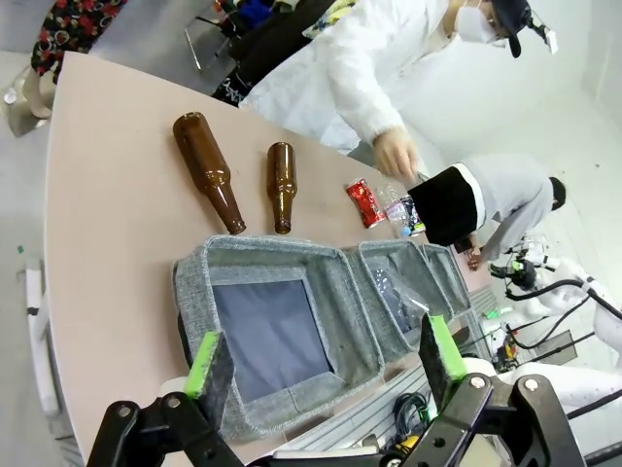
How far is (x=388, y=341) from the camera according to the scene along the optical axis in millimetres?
569

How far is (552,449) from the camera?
60 millimetres

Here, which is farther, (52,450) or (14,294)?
(14,294)

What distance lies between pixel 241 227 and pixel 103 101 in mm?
276

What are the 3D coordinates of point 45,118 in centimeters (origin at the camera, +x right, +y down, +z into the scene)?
(-110.6, -50.2, 110.0)

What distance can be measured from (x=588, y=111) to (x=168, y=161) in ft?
11.37

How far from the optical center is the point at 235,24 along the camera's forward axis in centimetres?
182.1

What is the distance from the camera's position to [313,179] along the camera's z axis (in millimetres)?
783

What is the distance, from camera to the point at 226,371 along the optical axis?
12.2cm

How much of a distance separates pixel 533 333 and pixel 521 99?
1.89m

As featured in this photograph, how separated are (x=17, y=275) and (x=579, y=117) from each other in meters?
3.92

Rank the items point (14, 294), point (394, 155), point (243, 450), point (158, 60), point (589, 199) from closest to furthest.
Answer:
point (243, 450)
point (394, 155)
point (14, 294)
point (158, 60)
point (589, 199)

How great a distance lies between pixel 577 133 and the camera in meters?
2.40

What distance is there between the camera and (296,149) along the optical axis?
0.79m

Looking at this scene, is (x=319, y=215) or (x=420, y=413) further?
(x=420, y=413)

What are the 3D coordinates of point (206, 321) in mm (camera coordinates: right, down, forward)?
(-104, 82, 334)

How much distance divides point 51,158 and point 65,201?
6.1 centimetres

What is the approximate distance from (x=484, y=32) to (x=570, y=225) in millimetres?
2529

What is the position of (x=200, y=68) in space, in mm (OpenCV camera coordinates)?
(-689, -1062, 1946)

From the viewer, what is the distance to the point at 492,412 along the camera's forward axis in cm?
8.4

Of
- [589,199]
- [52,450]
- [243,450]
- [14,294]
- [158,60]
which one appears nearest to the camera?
[243,450]

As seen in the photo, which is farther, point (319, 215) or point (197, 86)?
point (197, 86)

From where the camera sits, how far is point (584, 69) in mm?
2099
